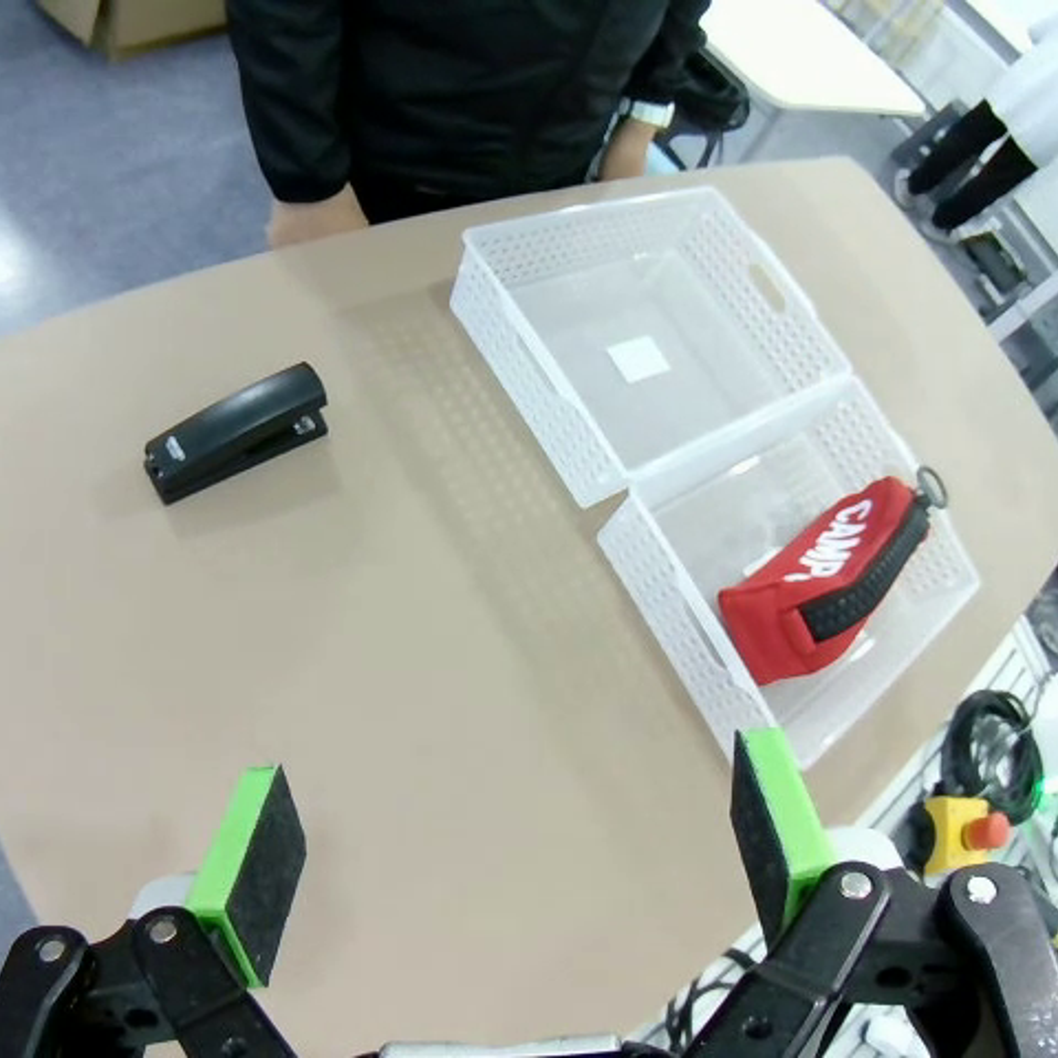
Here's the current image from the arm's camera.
<question>With pixel x growing to the right, is the x of the red pouch at x=792, y=618 minus the x of the black stapler at x=272, y=417 negative or positive?</question>
<answer>positive</answer>
<question>After swapping the red pouch at x=792, y=618 with the black stapler at x=272, y=417, is the black stapler at x=272, y=417 on the left or right side of the red pouch at x=792, y=618, as seen by the camera?</question>
<answer>right</answer>
